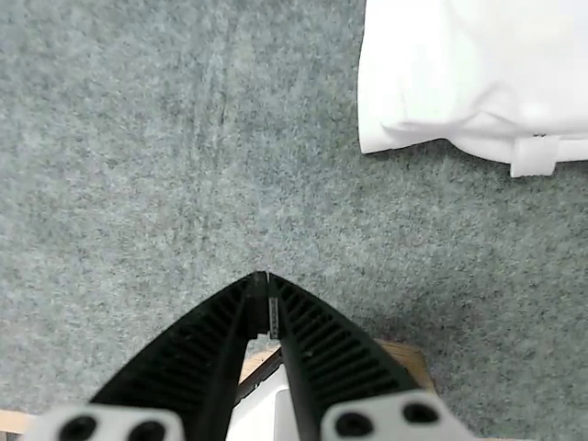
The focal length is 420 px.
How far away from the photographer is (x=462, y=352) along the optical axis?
21.1 centimetres

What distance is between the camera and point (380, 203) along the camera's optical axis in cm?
18.0

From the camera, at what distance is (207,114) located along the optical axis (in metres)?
0.17

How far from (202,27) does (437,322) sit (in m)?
0.17

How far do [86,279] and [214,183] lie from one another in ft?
0.26

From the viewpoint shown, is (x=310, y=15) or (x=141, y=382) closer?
(x=141, y=382)

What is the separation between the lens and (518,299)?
19.9cm

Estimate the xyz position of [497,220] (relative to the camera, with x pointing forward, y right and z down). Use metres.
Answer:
(0.183, 0.094, 0.002)

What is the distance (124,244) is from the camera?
191 millimetres

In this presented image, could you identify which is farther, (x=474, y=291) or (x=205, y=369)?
(x=474, y=291)

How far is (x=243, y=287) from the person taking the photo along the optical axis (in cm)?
12.3

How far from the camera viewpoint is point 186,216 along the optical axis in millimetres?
184

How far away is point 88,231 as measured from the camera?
0.19 m

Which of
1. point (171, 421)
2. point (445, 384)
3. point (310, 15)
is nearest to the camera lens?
point (171, 421)

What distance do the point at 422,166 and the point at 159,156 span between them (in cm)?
10.9

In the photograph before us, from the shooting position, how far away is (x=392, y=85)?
0.521ft

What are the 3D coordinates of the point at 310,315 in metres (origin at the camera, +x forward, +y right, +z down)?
(0.108, 0.007, 0.026)

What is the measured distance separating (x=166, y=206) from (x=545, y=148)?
6.15 inches

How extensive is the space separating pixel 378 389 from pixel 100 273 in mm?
155

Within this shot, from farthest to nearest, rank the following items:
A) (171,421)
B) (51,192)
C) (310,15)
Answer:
(51,192)
(310,15)
(171,421)

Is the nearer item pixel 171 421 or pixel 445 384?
pixel 171 421

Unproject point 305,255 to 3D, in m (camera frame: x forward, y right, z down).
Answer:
(0.189, 0.010, 0.018)

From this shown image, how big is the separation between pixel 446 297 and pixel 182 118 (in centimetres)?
14.5
